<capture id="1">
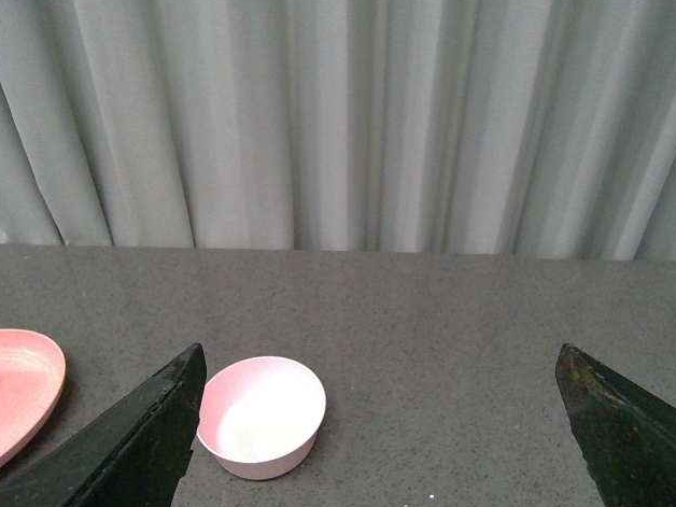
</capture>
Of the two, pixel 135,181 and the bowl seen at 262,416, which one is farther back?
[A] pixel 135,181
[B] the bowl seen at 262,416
[A]
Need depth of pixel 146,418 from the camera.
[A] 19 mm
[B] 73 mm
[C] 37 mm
[B]
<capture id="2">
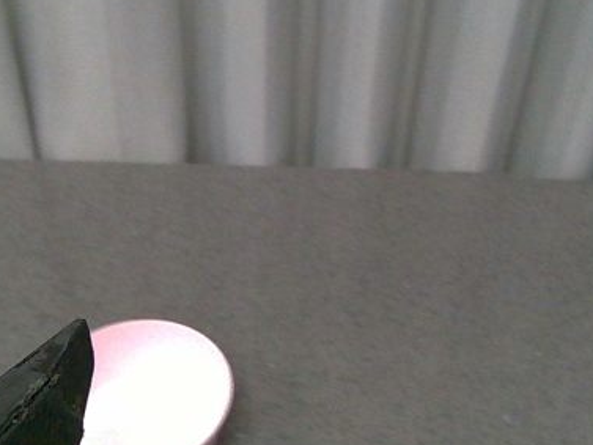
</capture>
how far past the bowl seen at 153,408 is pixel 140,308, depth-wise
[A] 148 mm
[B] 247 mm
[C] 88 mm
[C]
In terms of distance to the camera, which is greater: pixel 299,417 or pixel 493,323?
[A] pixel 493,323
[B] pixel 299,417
[A]
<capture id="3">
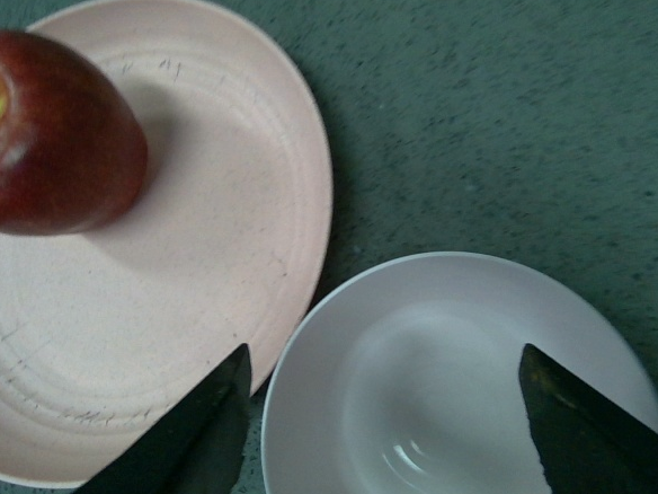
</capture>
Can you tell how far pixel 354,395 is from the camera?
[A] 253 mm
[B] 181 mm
[B]
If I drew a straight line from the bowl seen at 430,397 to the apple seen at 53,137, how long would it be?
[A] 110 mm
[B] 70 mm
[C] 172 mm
[C]
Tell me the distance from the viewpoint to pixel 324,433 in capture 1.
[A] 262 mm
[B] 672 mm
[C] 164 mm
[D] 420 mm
[D]
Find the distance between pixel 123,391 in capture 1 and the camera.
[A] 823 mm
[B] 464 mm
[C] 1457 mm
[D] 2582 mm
[B]
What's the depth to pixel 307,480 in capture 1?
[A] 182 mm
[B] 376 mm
[B]
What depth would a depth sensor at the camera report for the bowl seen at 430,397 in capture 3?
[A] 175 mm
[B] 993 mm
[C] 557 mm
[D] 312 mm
[A]
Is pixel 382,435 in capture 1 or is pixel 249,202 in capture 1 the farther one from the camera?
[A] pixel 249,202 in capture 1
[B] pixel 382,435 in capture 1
[A]
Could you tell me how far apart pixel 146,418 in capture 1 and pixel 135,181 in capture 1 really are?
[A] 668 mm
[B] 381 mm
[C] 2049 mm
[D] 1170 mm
[A]
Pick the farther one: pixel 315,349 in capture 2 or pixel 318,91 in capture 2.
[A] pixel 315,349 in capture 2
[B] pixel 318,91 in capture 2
[B]
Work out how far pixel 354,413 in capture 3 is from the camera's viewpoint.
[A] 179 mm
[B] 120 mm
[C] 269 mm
[A]
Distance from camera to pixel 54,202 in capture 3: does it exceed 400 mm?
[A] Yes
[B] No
[B]
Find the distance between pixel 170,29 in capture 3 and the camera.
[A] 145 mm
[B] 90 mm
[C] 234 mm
[C]
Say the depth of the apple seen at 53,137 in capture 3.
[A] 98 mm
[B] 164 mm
[B]
